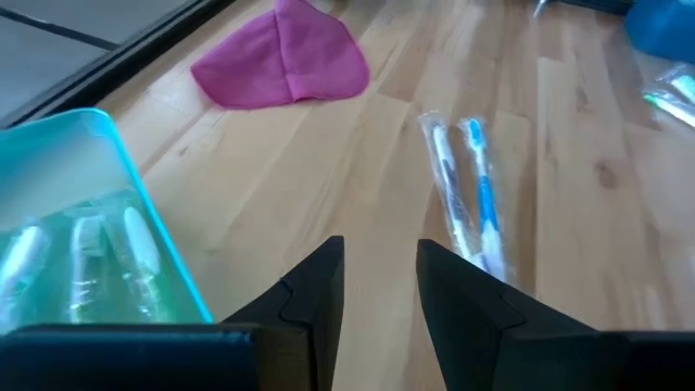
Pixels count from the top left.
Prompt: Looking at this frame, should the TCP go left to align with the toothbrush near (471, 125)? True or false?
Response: false

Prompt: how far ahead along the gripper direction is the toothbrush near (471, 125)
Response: The toothbrush near (471, 125) is 24 centimetres ahead.

